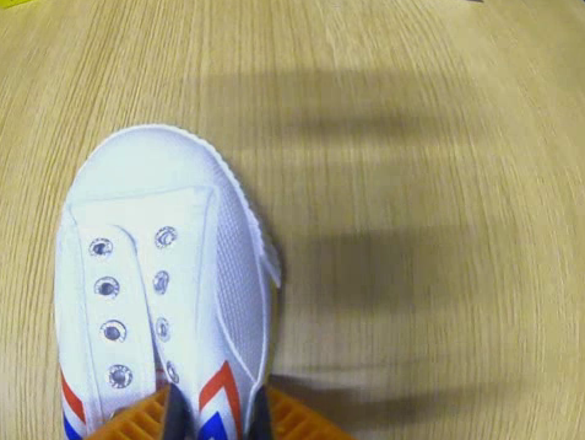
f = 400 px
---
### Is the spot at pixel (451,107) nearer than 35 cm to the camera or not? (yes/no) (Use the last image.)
yes

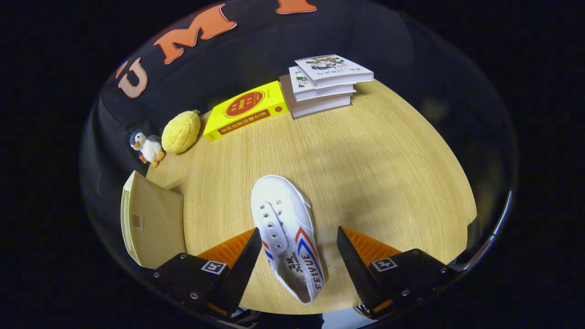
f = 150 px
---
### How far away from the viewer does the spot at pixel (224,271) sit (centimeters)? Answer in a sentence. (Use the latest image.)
Measured from the camera, the spot at pixel (224,271) is 6.2 cm away.

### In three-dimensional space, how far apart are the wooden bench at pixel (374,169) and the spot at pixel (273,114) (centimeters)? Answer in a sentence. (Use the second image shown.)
distance from the wooden bench at pixel (374,169) to the spot at pixel (273,114) is roughly 28.5 cm

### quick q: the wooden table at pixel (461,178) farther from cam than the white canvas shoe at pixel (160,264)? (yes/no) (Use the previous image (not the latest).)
yes

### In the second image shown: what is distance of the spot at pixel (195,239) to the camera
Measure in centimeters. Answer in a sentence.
The distance from the camera to the spot at pixel (195,239) is 25.1 cm.

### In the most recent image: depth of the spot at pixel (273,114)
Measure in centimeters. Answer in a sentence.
From the lens, the spot at pixel (273,114) is about 36.3 cm away.

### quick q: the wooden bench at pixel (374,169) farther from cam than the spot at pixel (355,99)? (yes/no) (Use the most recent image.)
no

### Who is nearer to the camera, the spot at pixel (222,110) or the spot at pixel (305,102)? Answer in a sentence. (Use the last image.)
The nearer to the camera, of the spot at pixel (222,110) and the spot at pixel (305,102), is the spot at pixel (305,102).

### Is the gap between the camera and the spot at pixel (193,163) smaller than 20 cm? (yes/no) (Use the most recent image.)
no

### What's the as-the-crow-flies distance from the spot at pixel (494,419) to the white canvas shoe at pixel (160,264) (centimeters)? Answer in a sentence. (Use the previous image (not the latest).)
Taking depth into account, the spot at pixel (494,419) and the white canvas shoe at pixel (160,264) are 16.4 cm apart.

